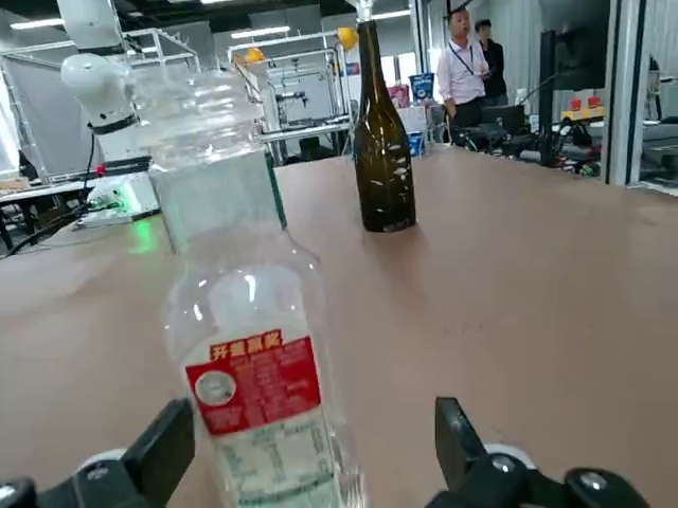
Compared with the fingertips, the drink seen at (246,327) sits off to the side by 2.2 cm to the left.
